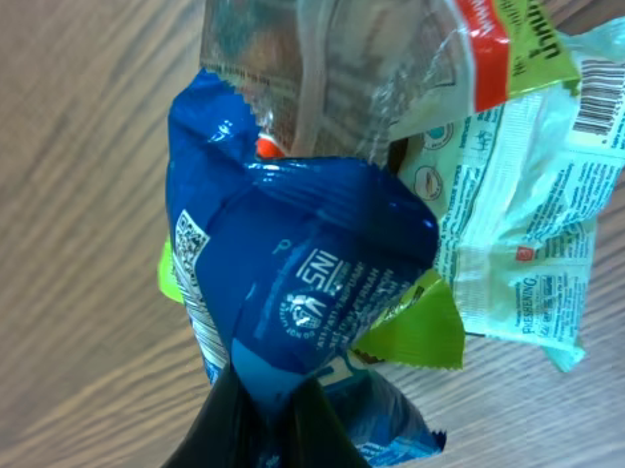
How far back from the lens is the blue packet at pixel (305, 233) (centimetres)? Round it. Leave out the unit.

8

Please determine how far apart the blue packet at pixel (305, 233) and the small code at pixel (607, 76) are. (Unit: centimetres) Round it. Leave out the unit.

12

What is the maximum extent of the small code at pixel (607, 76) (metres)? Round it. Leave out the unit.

0.02

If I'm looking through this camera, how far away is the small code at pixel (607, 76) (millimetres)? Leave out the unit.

132

